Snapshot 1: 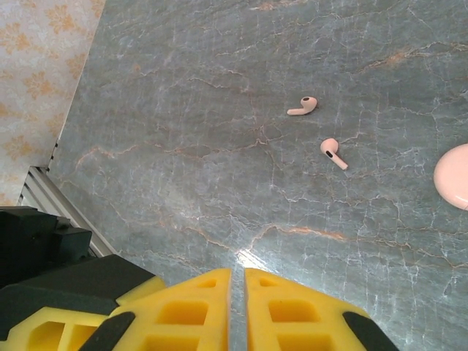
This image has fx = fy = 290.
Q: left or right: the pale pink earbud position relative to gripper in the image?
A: Right.
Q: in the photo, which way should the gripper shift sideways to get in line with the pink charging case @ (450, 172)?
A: Right.
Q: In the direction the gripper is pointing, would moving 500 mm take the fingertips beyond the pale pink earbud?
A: Yes.
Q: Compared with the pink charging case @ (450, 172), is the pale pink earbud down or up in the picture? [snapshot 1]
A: Up.
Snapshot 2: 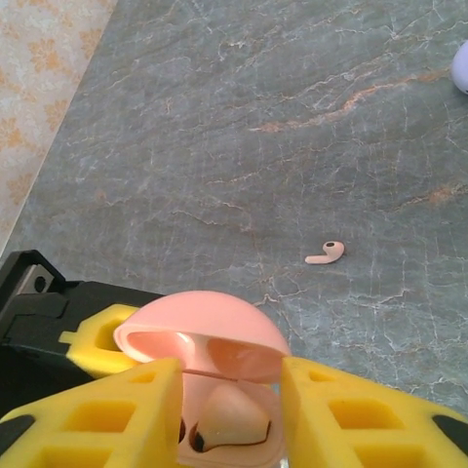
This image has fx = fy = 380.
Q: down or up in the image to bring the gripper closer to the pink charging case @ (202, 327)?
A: Up.
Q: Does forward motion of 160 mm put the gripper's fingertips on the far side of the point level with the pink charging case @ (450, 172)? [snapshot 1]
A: Yes.
